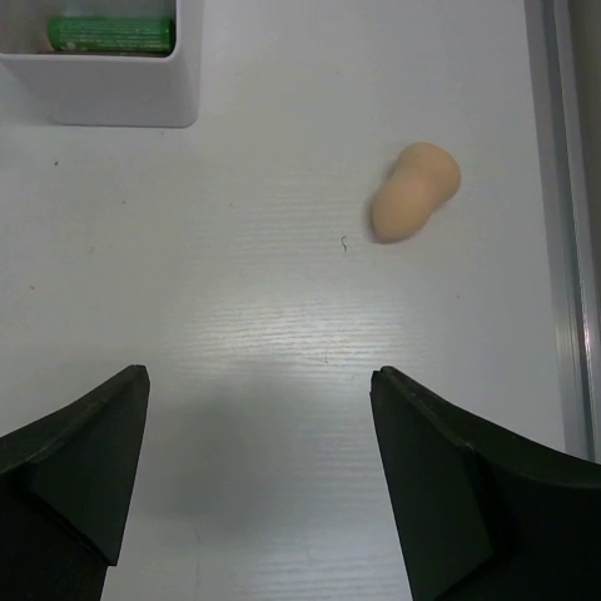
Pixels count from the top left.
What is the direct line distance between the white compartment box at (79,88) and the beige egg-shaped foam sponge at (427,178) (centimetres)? Roughly 19.5 centimetres in a straight line.
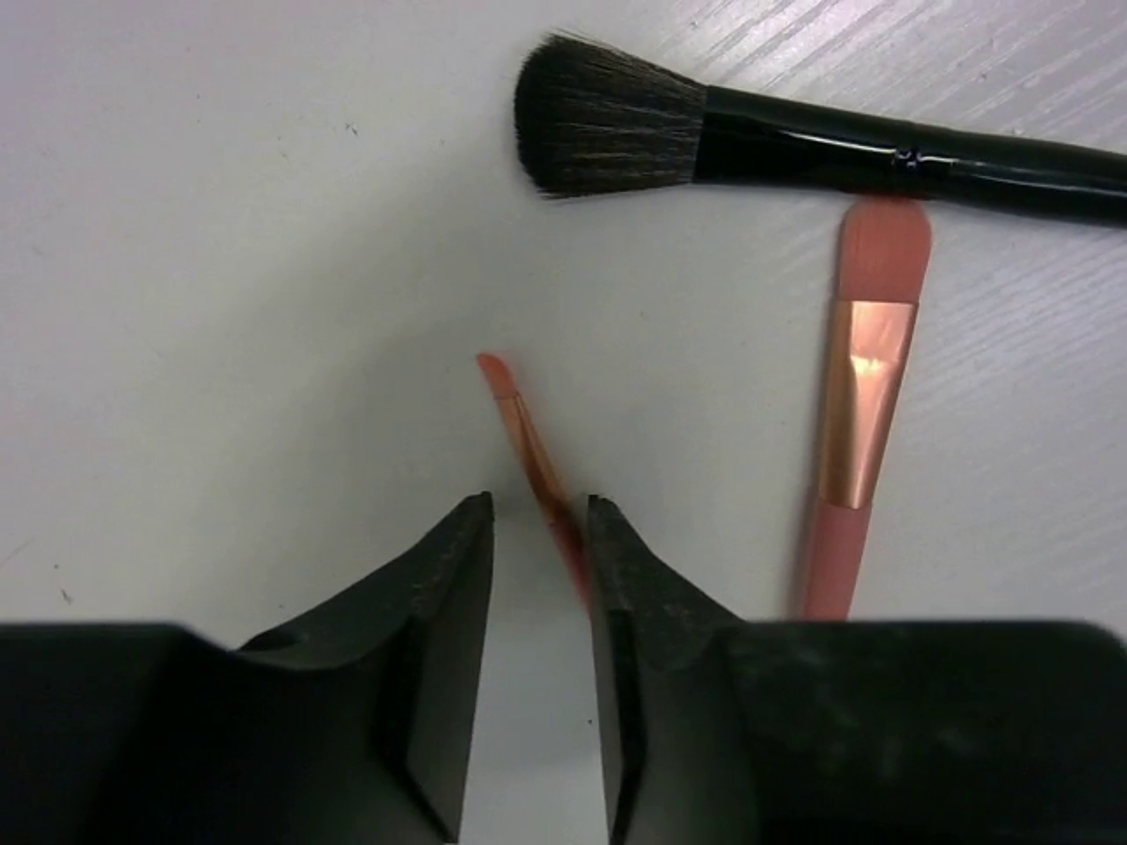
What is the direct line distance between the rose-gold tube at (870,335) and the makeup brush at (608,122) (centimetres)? Roughly 6.1 centimetres in a straight line.
